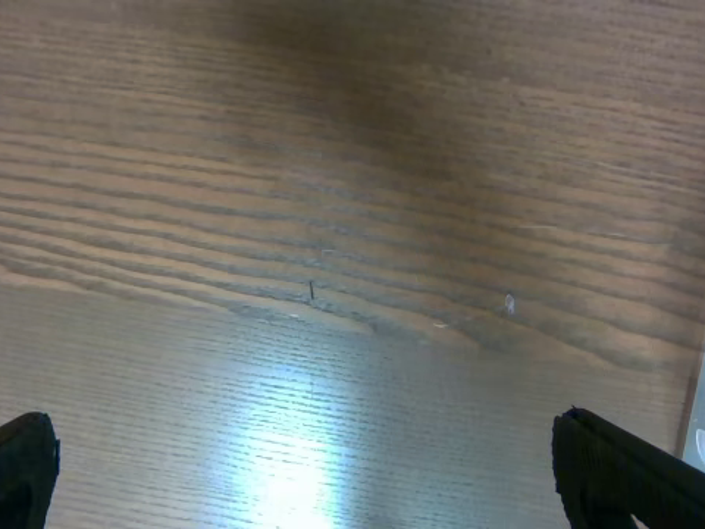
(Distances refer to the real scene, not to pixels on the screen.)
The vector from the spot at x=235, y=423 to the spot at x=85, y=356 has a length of 93 millimeters.
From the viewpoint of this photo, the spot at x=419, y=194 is 258 millimeters away.
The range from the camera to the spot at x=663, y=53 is 256 millimeters.
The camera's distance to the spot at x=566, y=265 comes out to 266 millimeters.
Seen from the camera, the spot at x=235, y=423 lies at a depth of 267 millimeters.
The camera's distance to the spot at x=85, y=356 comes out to 260 millimeters.
